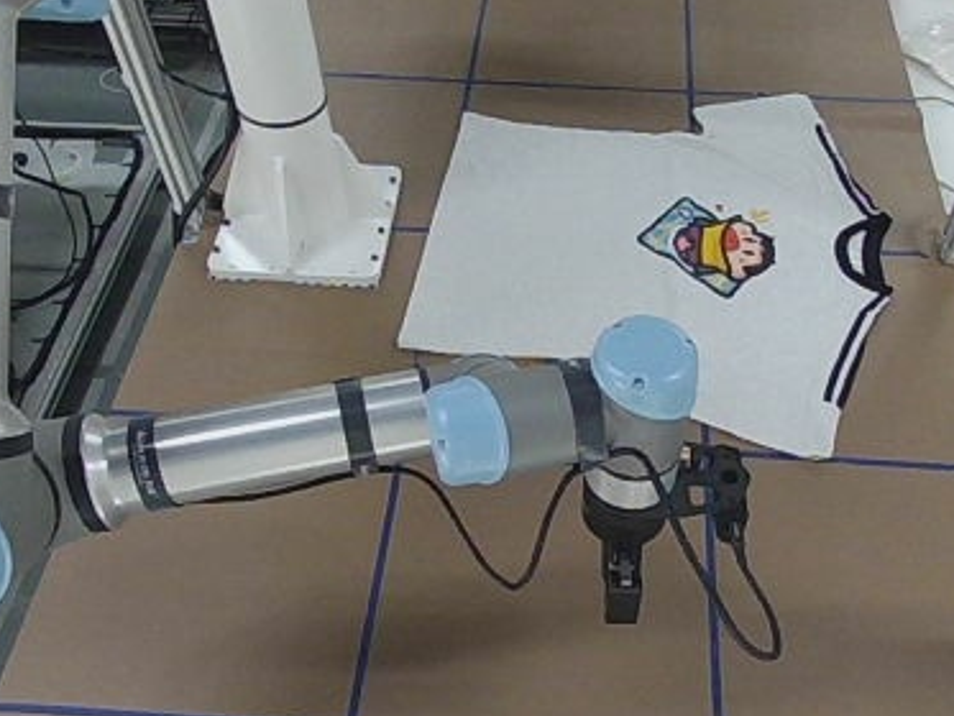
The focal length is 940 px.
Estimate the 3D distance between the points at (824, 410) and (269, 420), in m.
0.79
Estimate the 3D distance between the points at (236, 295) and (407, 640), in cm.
62.7
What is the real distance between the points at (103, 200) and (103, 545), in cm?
180.9
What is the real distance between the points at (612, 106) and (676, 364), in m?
1.18
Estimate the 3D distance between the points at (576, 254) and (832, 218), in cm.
41.7
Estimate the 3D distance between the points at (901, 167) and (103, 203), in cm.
208.5
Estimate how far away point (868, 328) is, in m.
1.36
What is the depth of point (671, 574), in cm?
113.5
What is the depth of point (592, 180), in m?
1.55
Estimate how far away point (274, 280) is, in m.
1.41
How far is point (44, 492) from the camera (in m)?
0.69
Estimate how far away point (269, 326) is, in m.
1.36
